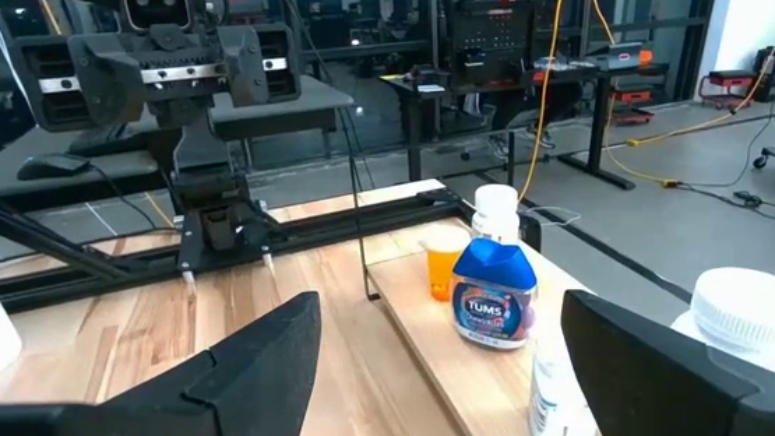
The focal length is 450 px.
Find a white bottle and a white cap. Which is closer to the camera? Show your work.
White bottle: pixel (749, 316), depth ≈ 22.3 cm
White cap: pixel (495, 196), depth ≈ 47.1 cm
Depths: 22.3 < 47.1
Answer: white bottle
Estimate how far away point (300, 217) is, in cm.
76.5
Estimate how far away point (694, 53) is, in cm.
440.6
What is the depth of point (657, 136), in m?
3.832
